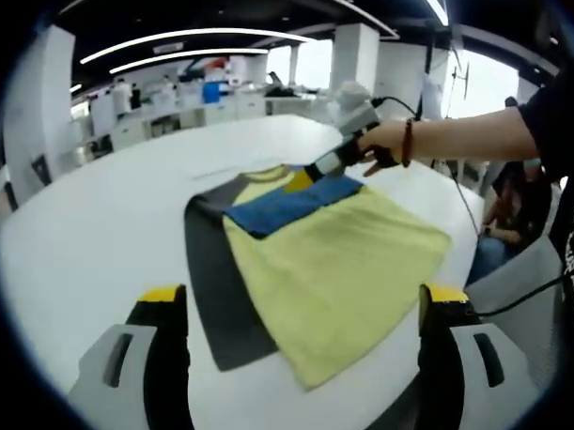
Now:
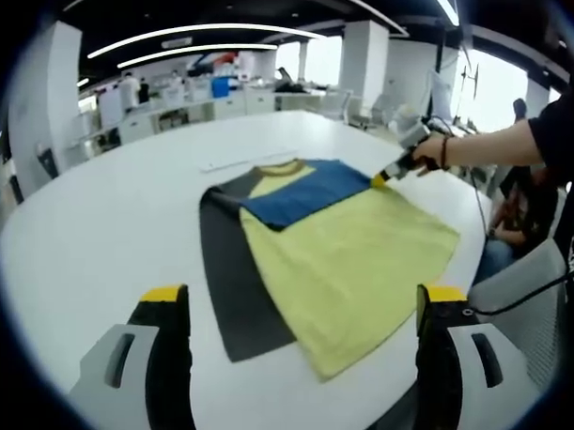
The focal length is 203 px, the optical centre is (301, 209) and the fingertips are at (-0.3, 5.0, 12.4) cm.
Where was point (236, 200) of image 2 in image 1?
[219, 208]
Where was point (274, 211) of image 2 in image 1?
[257, 219]
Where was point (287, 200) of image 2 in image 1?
[271, 207]
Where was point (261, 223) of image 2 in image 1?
[244, 231]
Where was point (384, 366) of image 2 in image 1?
[370, 376]
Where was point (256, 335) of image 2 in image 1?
[242, 344]
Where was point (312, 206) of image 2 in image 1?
[296, 212]
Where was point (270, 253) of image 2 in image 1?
[253, 262]
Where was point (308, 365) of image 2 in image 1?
[292, 375]
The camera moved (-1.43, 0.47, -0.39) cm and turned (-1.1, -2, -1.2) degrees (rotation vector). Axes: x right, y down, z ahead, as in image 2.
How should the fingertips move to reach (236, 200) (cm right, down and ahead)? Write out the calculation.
Match in image 1: (219, 208)
Lens distortion: small
Without the rotation = (219, 208) rotated by (1.1, 2, 1.2) degrees = (227, 203)
Disparity in x = 227 − 236 = -9 px, too small to triangulate
Depth ≈ 35.7 cm
Right of the camera ≈ -12.0 cm
Down from the camera ≈ -1.6 cm
Offset = (right, down, depth) − fingertips = (-12.0, -1.6, 35.7) − (-0.3, 5.0, 12.4) = (-11.7, -6.6, 23.3) cm
Between the fingers? no
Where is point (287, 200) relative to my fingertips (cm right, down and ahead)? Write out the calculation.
Match in image 1: (271, 207)
Lens distortion: small
Without the rotation = (271, 207) rotated by (1.1, 2, 1.2) degrees = (278, 203)
Disparity in x = 278 − 287 = -9 px, too small to triangulate
Depth ≈ 36.5 cm
Right of the camera = (x − centre x) × depth ÷ focal length = (287 − 301) × 36.5 ÷ 203 = -2.5 cm
Down from the camera = (y − centre y) × depth ÷ focal length = (200 − 209) × 36.5 ÷ 203 = -1.6 cm
Offset = (right, down, depth) − fingertips = (-2.5, -1.6, 36.5) − (-0.3, 5.0, 12.4) = (-2.2, -6.6, 24.1) cm
Between the fingers? no
